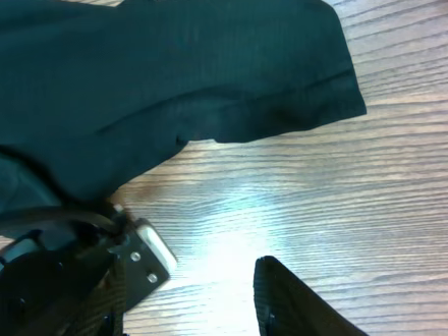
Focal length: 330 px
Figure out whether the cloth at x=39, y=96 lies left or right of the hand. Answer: left
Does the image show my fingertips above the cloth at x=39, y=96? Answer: no
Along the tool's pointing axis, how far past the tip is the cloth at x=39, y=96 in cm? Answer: 24.3
